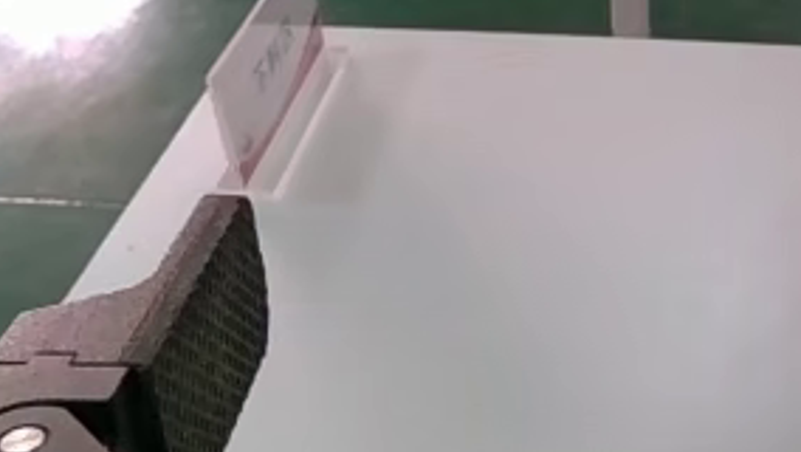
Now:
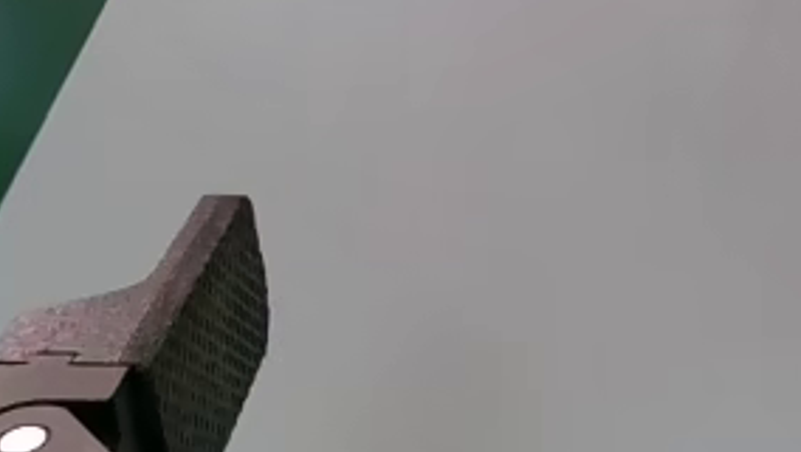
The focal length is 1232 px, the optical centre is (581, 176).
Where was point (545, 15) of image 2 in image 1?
out of view
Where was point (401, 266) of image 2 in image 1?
out of view
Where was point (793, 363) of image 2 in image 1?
out of view
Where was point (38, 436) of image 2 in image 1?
on the gripper
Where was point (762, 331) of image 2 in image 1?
out of view
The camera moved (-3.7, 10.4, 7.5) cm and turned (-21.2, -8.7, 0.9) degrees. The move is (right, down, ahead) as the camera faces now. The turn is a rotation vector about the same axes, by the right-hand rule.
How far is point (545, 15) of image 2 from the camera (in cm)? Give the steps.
In image 1: out of view, so can't triangulate
Estimated depth: about 54.4 cm
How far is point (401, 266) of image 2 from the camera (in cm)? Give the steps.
In image 1: out of view, so can't triangulate
Estimated depth: about 48.6 cm
